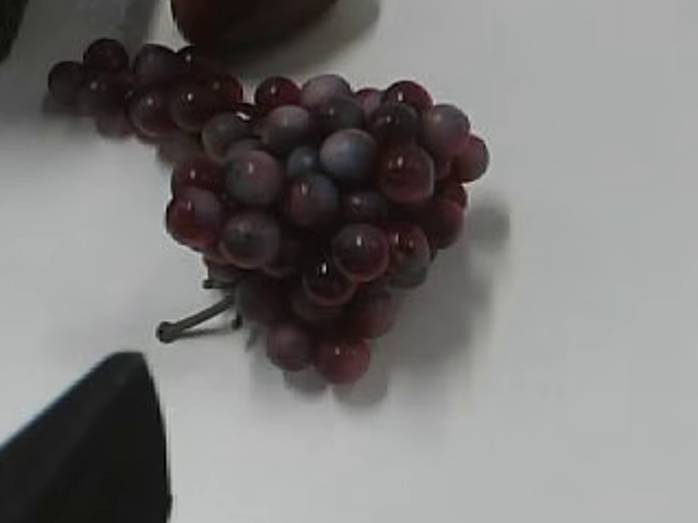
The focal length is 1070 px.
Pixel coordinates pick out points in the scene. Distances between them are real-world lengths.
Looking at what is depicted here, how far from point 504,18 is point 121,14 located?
17.5 cm

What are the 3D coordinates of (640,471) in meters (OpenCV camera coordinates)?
(0.094, 0.068, 0.345)

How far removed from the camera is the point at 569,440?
35.4cm

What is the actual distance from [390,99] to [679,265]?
0.123m

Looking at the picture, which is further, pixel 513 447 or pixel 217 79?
pixel 217 79

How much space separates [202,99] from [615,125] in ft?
0.540

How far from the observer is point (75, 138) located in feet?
1.494

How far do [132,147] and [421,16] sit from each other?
0.139 metres

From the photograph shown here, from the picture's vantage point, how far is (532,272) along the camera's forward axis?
39.2 centimetres

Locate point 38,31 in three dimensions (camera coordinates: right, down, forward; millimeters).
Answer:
(-138, -103, 497)

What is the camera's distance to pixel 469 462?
0.356 metres

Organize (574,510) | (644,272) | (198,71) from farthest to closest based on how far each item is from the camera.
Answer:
(198,71), (644,272), (574,510)

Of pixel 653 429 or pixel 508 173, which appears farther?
pixel 508 173

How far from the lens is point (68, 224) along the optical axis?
0.431 meters

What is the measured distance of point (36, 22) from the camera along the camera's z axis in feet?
1.640

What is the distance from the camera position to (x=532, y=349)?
0.376 meters

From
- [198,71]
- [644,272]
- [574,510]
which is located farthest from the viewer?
[198,71]

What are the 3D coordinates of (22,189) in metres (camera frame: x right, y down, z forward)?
(-0.128, -0.029, 0.443)

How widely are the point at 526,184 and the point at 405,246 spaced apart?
0.290 feet

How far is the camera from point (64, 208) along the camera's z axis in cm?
43.5

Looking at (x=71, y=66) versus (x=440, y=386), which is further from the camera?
(x=71, y=66)

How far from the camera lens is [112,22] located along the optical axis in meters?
0.498
